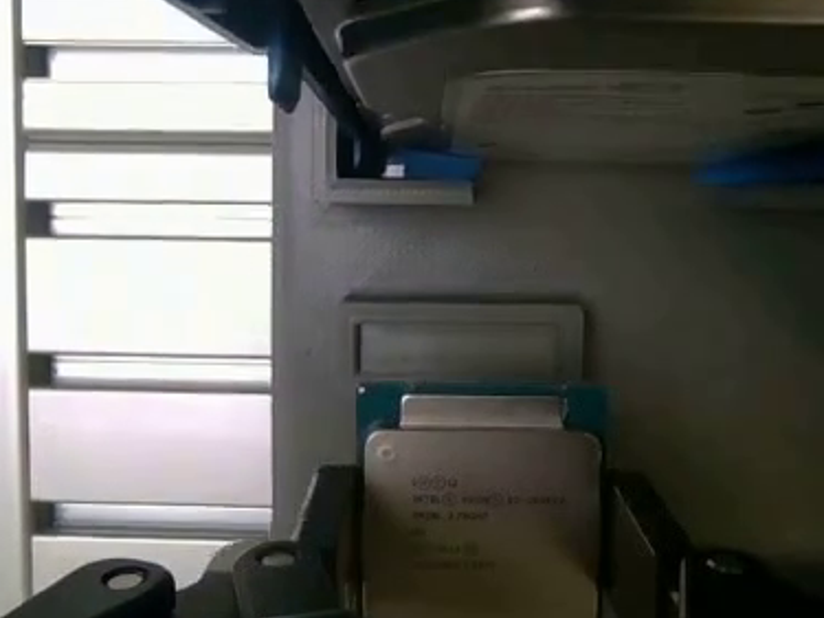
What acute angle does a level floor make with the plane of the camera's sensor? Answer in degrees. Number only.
9
